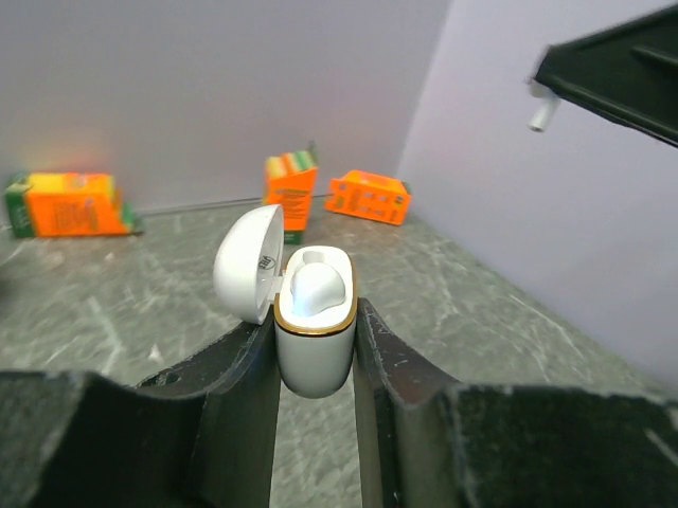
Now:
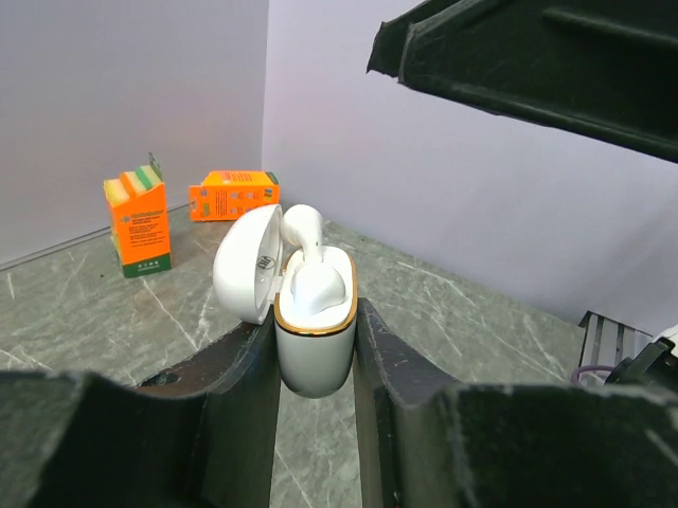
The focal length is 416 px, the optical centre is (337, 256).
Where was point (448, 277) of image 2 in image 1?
[559, 323]
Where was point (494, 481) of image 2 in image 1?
on the gripper
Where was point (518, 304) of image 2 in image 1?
[633, 371]
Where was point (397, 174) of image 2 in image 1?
[531, 209]
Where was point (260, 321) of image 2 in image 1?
on the gripper
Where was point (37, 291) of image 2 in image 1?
[196, 234]
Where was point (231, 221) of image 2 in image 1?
[359, 218]
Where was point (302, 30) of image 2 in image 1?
[469, 56]
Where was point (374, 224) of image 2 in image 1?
[493, 254]
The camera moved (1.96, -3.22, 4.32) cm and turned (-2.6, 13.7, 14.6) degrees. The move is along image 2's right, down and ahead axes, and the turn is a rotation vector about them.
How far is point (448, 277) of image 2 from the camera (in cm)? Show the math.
In image 1: (559, 323)
Lens distortion: small
Corrected for the turn = (559, 323) rotated by (2.6, -13.7, -14.6) degrees = (450, 258)
Disparity in y = 258 - 277 = -19 px
Pixels from centre = 258 - 256 = 2 px
Depth = (focal length × move down - pixels from centre × move ahead) / disparity = (416 × (-3.22) - 2 × 4.32) / (-19) = (-1339.52 - 8.64) / (-19) = -1348.16 / (-19) = 71.0 cm
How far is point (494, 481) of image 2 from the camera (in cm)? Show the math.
In image 1: it moves with the camera, so can't triangulate
Depth ≈ 3.0 cm
